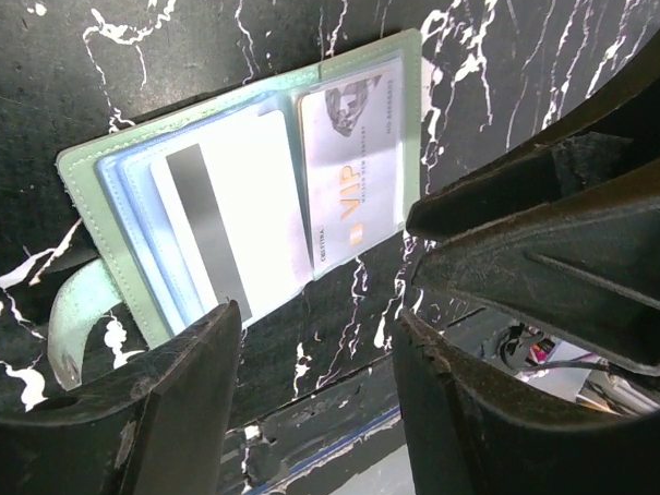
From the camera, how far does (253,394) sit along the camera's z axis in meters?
0.259

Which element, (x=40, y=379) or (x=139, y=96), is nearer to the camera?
(x=139, y=96)

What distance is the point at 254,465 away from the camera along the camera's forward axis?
291 mm

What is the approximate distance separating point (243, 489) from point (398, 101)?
0.249 m

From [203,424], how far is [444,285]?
87 millimetres

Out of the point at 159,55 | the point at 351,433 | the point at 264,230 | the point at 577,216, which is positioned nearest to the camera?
the point at 577,216

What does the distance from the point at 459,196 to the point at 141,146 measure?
0.366 feet

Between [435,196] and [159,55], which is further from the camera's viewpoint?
[435,196]

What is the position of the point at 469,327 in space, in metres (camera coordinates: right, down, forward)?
(0.117, 0.068, 0.398)

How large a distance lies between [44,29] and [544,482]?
15.7 centimetres

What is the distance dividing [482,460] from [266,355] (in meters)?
0.195

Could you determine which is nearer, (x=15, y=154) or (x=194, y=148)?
(x=15, y=154)

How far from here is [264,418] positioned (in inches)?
10.88

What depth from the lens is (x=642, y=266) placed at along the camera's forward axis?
142 mm

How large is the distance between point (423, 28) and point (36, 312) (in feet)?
0.657

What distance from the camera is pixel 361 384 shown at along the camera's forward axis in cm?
32.9

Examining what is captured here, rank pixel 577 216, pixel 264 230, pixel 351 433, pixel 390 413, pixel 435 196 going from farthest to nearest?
pixel 390 413, pixel 351 433, pixel 264 230, pixel 435 196, pixel 577 216

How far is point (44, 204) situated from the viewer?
149 millimetres

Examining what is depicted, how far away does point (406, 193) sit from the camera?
0.255 m

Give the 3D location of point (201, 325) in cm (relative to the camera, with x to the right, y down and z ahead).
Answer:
(-3.2, 1.9, 11.5)

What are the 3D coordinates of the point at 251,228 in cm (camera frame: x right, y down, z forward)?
(-3.3, -0.8, 19.5)

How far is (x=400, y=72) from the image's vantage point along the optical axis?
21.2cm

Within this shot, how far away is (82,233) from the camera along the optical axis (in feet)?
0.530
